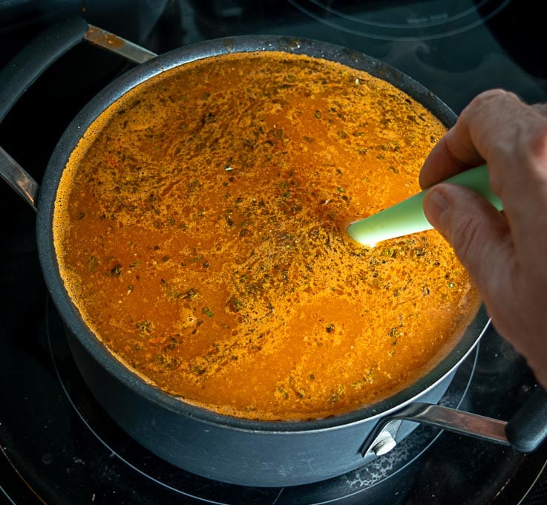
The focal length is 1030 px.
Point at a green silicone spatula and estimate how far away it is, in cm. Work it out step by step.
Position in the image: (414, 211)
Opposite edges: (352, 238), (487, 180)
Span in the image = √((487 - 352)² + (238 - 180)²) = 147 px
Actual span ≈ 7.2 cm
Distance from the camera = focal length × actual span / span in the image = 1030 × 7.2 / 147 = 50.4 cm
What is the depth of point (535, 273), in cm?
39.1
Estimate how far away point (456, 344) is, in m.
0.552
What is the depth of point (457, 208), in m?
0.437
